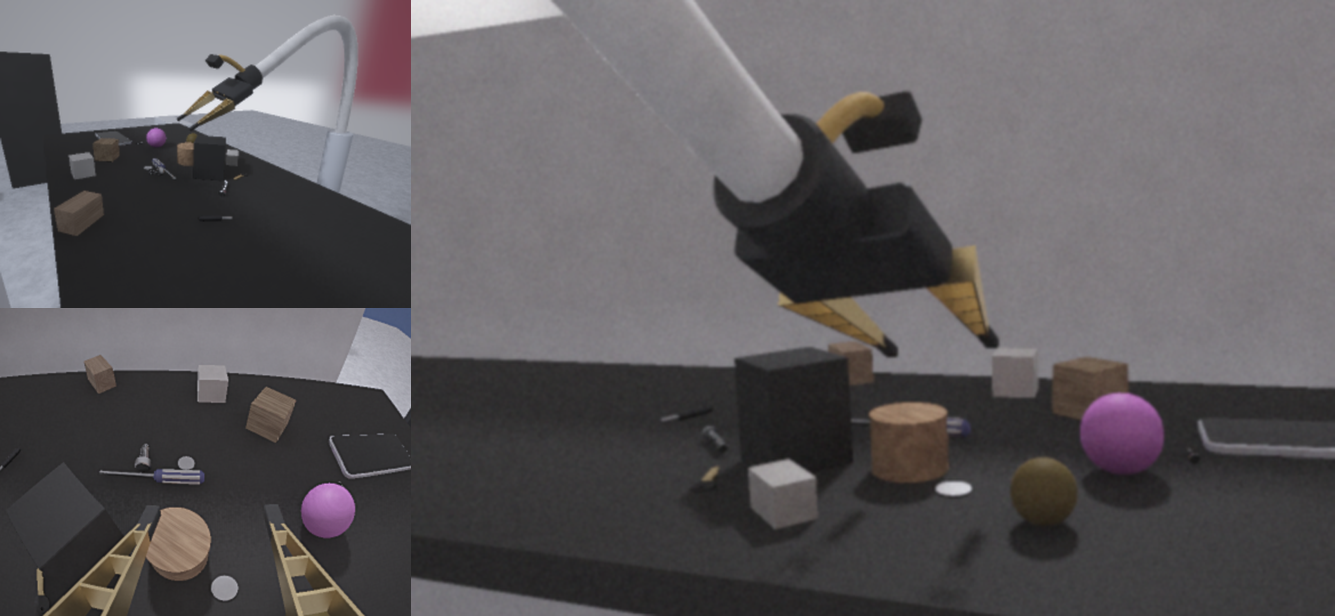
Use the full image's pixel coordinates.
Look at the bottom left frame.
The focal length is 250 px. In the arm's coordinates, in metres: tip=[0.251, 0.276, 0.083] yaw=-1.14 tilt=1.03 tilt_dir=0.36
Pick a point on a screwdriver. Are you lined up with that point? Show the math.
Screwdriver: pixel (167, 476)
Going straight down, the gripper lands at: (207, 536)
Gap right in the image ≈ -0.044 m
Gap up in the image ≈ 0.075 m
Image right, in the arm's axes = (cos(yaw), sin(yaw)) = (cos(-1.14), sin(-1.14)) = (0.418, -0.909)
Image up, in the arm's axes = (-sin(yaw), cos(yaw)) = (0.909, 0.418)
Move = gap right × image right + gap up × image up = -0.044 × (0.418, -0.909) + 0.075 × (0.909, 0.418) = (0.050, 0.071) m
New position = tip + move = (0.251, 0.276) + (0.050, 0.071) = (0.301, 0.347) m
Distance to move = √(0.050² + 0.071²) = 0.087 m
Lined up (within 0.02 m)? 0.087 ≥ 0.02, so no
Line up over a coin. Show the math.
Coin: pixel (224, 588)
Going straight down, the gripper lands at: (207, 536)
Gap right in the image ≈ 0.018 m
Gap up in the image ≈ -0.038 m
Image right, in the arm's axes = (cos(yaw), sin(yaw)) = (cos(-1.14), sin(-1.14)) = (0.418, -0.909)
Image up, in the arm's axes = (-sin(yaw), cos(yaw)) = (0.909, 0.418)
Move = gap right × image right + gap up × image up = 0.018 × (0.418, -0.909) + (-0.038) × (0.909, 0.418) = (-0.027, -0.032) m
New position = tip + move = (0.251, 0.276) + (-0.027, -0.032) = (0.224, 0.244) m
Distance to move = √((-0.027)² + (-0.032)²) = 0.042 m
Lined up before the move (within 0.02 m)? 0.042 ≥ 0.02, so no
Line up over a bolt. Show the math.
Bolt: pixel (143, 461)
Going straight down, the gripper lands at: (207, 536)
Gap right in the image ≈ -0.072 m
Gap up in the image ≈ 0.089 m
Image right, in the arm's axes = (cos(yaw), sin(yaw)) = (cos(-1.14), sin(-1.14)) = (0.418, -0.909)
Image up, in the arm's axes = (-sin(yaw), cos(yaw)) = (0.909, 0.418)
Move = gap right × image right + gap up × image up = -0.072 × (0.418, -0.909) + 0.089 × (0.909, 0.418) = (0.051, 0.103) m
New position = tip + move = (0.251, 0.276) + (0.051, 0.103) = (0.302, 0.379) m
Distance to move = √(0.051² + 0.103²) = 0.115 m
Lined up before the move (within 0.02 m)? 0.115 ≥ 0.02, so no
